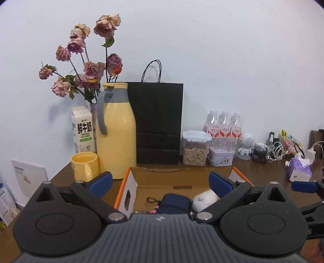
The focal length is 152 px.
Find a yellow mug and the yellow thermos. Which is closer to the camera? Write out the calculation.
Yellow mug: pixel (84, 169), depth ≈ 39.5 cm
Yellow thermos: pixel (115, 131), depth ≈ 43.9 cm
Depths: 39.5 < 43.9
Closer to the camera: yellow mug
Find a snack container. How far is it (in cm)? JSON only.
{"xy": [195, 147], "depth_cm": 58.7}
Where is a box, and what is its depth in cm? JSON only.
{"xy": [178, 178], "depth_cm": 43.7}
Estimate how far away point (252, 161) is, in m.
0.649
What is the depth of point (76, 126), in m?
0.497
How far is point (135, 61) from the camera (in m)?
0.619
